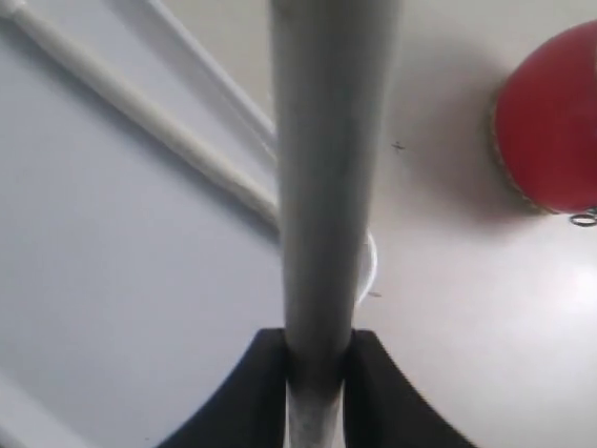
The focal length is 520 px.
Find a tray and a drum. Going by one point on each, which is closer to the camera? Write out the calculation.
Tray: at (108, 317), depth ≈ 24.3 cm
Drum: at (580, 117), depth ≈ 32.5 cm
Comparison: 24.3 < 32.5
Closer: tray
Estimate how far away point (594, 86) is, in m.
0.316
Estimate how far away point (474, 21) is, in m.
0.432
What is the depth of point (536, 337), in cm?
38.4
